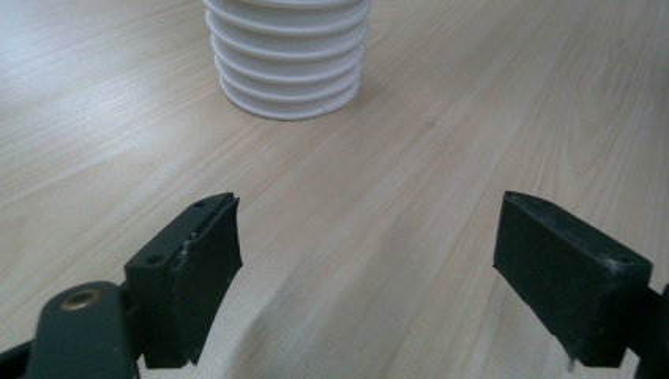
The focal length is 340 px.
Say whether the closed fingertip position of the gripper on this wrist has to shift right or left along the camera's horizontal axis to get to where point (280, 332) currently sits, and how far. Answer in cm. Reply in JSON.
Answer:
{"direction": "left", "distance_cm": 2.9}

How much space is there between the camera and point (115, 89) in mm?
196

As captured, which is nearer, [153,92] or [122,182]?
[122,182]

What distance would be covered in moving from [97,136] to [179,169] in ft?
0.163

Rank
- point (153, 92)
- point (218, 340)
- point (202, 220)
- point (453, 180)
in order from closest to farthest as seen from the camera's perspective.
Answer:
point (202, 220), point (218, 340), point (453, 180), point (153, 92)

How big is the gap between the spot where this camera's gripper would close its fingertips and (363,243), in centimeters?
3.5

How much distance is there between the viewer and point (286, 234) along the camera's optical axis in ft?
0.475

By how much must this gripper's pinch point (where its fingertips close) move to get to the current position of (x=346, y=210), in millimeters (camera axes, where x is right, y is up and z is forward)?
(-4, -2, 42)

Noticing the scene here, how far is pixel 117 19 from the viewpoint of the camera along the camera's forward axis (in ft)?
0.810

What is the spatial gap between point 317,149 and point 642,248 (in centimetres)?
16.0

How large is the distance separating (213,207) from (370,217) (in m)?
0.083

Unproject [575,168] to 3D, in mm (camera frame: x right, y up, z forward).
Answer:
(133, 12, 188)

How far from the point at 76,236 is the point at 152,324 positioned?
0.099 metres

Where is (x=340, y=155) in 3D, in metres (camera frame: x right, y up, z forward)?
(0.003, 0.018, 0.177)

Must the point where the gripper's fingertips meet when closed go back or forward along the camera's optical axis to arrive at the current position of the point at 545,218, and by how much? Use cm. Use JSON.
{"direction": "back", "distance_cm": 3.6}

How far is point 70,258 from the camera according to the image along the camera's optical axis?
0.130m

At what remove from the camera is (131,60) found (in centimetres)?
21.6

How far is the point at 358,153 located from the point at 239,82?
0.242 feet

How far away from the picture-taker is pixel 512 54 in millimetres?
264

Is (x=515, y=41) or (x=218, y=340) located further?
(x=515, y=41)

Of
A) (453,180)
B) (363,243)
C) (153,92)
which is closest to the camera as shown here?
(363,243)

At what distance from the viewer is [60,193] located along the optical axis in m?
0.148

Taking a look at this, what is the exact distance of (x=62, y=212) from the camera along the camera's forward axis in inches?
5.60

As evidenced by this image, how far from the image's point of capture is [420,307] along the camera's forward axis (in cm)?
13.0

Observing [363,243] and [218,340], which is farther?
[363,243]

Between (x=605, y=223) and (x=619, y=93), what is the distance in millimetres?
136

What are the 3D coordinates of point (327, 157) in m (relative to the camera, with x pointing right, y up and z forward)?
(-0.004, 0.017, 0.176)
